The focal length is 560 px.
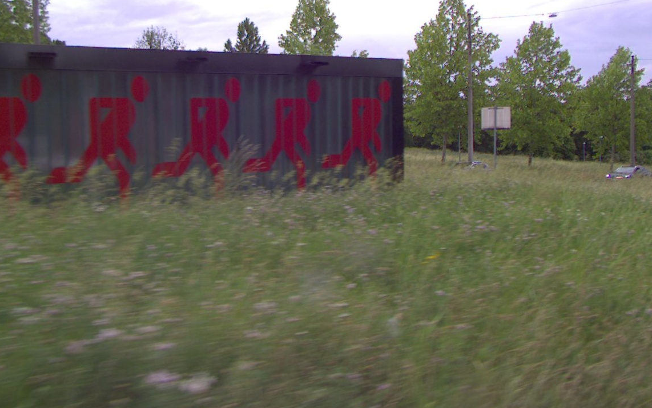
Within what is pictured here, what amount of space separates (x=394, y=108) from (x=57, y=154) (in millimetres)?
6721

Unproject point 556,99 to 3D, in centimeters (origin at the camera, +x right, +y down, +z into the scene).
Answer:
(2132, -946, 5437)

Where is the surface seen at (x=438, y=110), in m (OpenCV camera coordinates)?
(8.94, -7.25, 45.97)

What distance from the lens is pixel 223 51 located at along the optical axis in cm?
6801

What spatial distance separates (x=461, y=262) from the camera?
191 inches

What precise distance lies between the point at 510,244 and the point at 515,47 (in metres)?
52.9

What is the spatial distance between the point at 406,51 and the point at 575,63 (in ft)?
51.0

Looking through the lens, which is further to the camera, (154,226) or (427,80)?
(427,80)

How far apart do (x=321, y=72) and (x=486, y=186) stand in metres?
3.97

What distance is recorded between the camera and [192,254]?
5160mm

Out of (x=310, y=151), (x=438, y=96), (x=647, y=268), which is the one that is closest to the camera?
(x=647, y=268)

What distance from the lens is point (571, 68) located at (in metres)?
51.8

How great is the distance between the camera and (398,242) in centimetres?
572

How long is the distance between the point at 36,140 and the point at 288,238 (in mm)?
5178

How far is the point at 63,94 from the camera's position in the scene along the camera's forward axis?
8658 millimetres

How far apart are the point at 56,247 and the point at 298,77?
7.24 metres

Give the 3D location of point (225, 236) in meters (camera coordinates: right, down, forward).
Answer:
(-0.98, 0.30, 5.39)

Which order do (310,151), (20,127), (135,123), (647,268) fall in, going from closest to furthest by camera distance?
1. (647,268)
2. (20,127)
3. (135,123)
4. (310,151)

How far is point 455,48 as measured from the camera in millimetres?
43842

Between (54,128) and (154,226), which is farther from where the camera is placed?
(54,128)

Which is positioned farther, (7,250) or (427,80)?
(427,80)

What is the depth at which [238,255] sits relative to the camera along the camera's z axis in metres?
5.12

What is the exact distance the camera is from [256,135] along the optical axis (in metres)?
10.5
